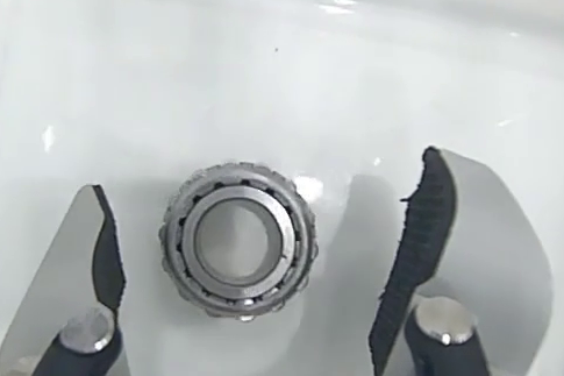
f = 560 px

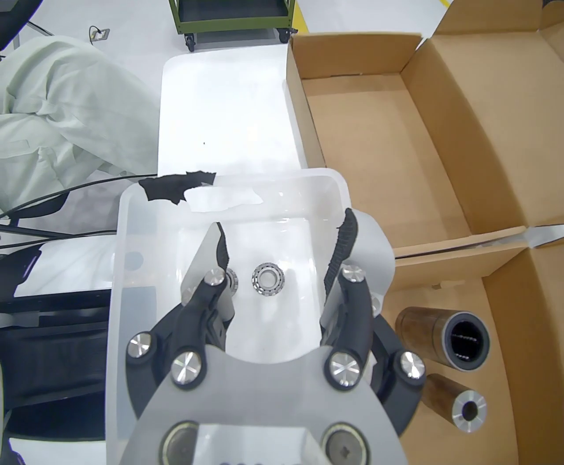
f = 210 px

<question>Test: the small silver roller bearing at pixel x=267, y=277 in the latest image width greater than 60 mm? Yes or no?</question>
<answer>No.</answer>
